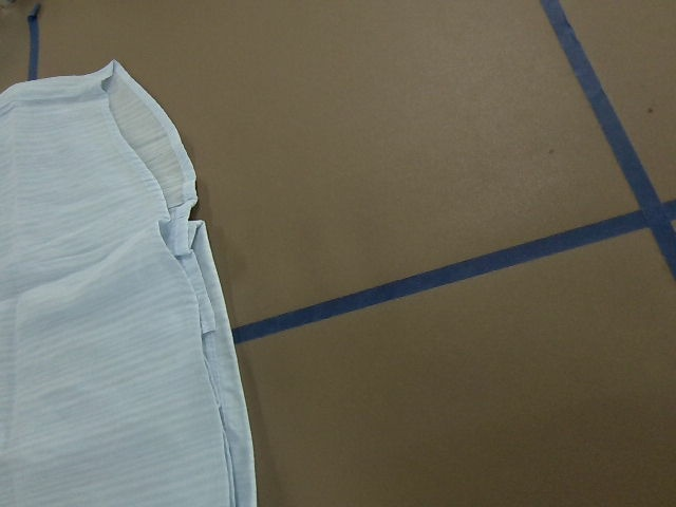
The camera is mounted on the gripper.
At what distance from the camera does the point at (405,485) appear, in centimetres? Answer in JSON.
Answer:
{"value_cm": 23.8}
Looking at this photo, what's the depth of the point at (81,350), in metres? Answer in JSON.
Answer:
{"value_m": 0.319}
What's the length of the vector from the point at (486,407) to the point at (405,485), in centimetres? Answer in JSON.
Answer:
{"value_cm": 5.5}
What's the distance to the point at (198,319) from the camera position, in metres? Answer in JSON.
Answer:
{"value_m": 0.301}
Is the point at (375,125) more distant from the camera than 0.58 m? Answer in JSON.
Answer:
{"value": false}
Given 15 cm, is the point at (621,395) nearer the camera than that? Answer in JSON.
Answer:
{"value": false}
